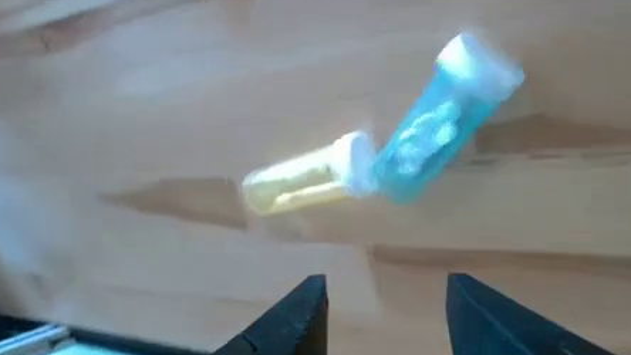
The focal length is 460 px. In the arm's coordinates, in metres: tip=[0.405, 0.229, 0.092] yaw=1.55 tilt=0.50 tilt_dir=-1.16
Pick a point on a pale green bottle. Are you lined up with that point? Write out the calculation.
Pale green bottle: at (441, 114)
Going straight down, the gripper lands at: (484, 148)
Error right in the picture ≈ -0.014 m
Error up in the picture ≈ 0.016 m
Picture right, in the arm's axes = (cos(yaw), sin(yaw)) = (cos(1.55), sin(1.55)) = (0.021, 1.000)
Picture up, in the arm's axes = (-sin(yaw), cos(yaw)) = (-1.000, 0.021)
Move = error right · picture right + error up · picture up = -0.014 · (0.021, 1.000) + 0.016 · (-1.000, 0.021) = (-0.016, -0.014) m
Target = tip + move = (0.405, 0.229) + (-0.016, -0.014) = (0.389, 0.215) m
Distance to move = √((-0.016)² + (-0.014)²) = 0.021 m
Lined up (within 0.02 m)? 0.021 ≥ 0.02, so no
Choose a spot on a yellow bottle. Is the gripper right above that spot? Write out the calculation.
Yellow bottle: at (303, 175)
Going straight down, the gripper lands at: (484, 148)
Error right in the picture ≈ -0.078 m
Error up in the picture ≈ -0.026 m
Picture right, in the arm's axes = (cos(yaw), sin(yaw)) = (cos(1.55), sin(1.55)) = (0.021, 1.000)
Picture up, in the arm's axes = (-sin(yaw), cos(yaw)) = (-1.000, 0.021)
Move = error right · picture right + error up · picture up = -0.078 · (0.021, 1.000) + (-0.026) · (-1.000, 0.021) = (0.024, -0.079) m
Target = tip + move = (0.405, 0.229) + (0.024, -0.079) = (0.429, 0.150) m
Distance to move = √(0.024² + (-0.079)²) = 0.083 m
Lined up (within 0.02 m)? 0.083 ≥ 0.02, so no
